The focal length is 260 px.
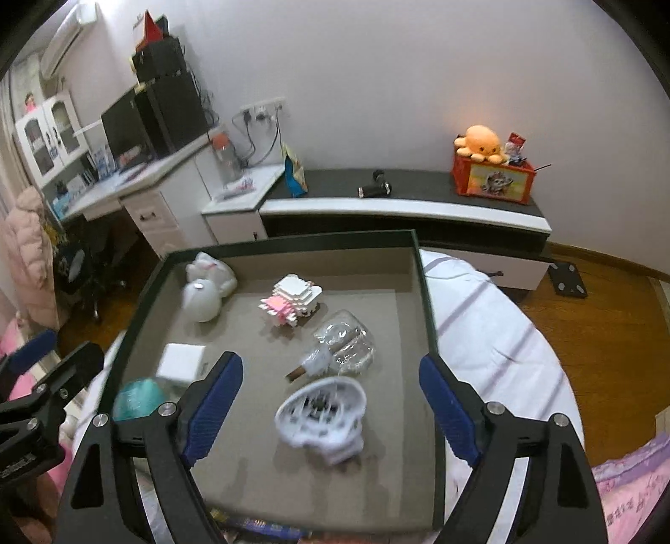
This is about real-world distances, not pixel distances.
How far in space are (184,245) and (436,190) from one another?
109.0cm

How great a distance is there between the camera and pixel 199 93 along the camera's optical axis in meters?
0.935

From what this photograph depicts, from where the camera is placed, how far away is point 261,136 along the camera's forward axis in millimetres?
1123

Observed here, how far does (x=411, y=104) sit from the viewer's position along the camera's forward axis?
894 mm

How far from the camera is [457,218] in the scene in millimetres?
826

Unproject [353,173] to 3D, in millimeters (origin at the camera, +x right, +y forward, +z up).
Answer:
(83, 1126, 449)

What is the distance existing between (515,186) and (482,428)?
1076 millimetres

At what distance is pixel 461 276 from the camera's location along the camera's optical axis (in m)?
0.254

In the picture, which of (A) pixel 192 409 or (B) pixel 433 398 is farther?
(B) pixel 433 398

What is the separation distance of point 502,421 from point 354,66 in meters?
1.167

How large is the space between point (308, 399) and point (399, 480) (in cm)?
9.1

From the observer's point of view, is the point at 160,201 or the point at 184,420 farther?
the point at 160,201

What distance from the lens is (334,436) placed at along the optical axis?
137mm

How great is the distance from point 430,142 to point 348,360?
1.097 m

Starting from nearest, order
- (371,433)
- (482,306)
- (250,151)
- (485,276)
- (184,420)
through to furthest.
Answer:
(184,420)
(371,433)
(482,306)
(485,276)
(250,151)

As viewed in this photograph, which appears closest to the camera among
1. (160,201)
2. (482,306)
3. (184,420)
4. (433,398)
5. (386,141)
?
(184,420)

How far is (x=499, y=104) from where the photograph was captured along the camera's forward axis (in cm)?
76.2

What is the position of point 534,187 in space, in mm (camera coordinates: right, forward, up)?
(983, 957, 433)

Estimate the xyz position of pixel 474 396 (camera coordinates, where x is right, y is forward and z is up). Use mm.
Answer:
(50, 75, -43)

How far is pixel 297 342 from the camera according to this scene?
0.744 ft

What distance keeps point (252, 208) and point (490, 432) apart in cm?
105.2

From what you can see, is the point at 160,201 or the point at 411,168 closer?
the point at 160,201

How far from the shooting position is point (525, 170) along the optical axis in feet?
2.446
